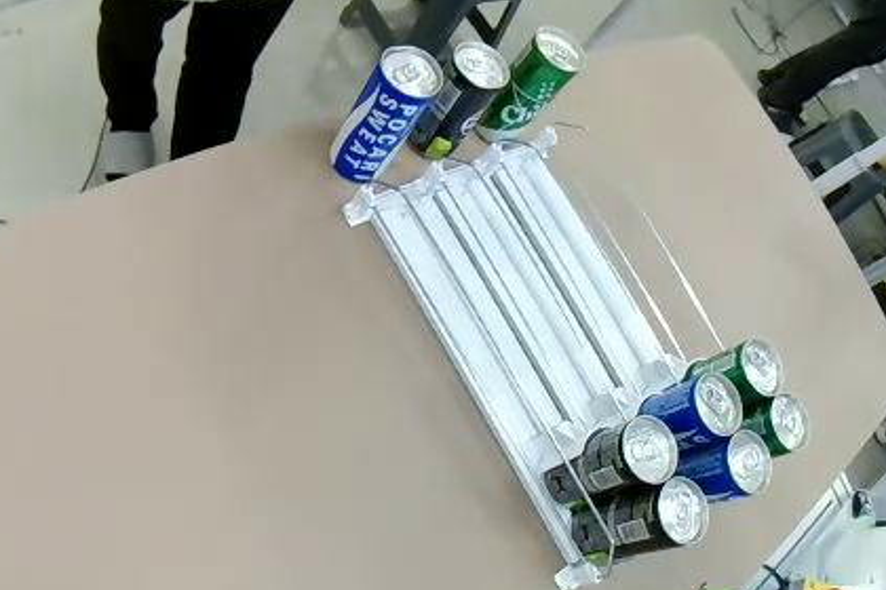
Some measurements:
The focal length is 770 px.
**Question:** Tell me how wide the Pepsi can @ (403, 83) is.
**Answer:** 0.049 metres

